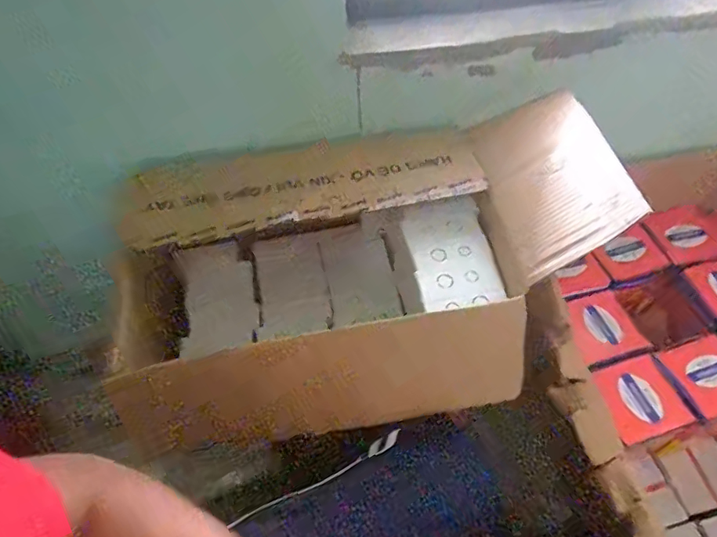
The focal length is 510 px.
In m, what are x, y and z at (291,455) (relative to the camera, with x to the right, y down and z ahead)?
(-0.077, 0.216, 0.589)

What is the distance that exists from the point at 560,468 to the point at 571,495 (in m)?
0.032

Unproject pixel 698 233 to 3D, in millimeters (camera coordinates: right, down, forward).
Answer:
(653, -67, 980)

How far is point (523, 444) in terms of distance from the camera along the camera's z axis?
0.637 meters

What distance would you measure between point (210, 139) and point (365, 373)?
12.35 inches

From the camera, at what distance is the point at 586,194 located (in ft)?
1.831

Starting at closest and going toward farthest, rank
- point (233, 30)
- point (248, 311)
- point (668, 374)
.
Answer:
1. point (233, 30)
2. point (248, 311)
3. point (668, 374)

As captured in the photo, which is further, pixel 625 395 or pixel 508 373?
pixel 625 395

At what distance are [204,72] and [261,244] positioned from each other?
260 mm

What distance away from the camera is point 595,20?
2.674ft

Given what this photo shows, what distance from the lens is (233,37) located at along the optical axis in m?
0.441

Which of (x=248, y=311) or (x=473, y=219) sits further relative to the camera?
(x=248, y=311)

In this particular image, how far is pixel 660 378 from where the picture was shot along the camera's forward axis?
0.838 m

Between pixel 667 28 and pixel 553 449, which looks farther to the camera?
pixel 667 28

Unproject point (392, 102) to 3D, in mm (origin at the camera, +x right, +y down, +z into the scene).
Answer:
(46, -230, 707)

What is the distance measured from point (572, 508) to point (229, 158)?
59.0 cm

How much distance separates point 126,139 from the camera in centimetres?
45.7

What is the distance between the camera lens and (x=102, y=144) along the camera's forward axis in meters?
0.447

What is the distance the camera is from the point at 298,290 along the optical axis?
0.755 meters

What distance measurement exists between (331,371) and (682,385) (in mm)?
618

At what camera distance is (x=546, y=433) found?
0.648 m

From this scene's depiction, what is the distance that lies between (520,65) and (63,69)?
1.969ft

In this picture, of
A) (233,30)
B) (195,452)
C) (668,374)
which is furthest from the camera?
(668,374)
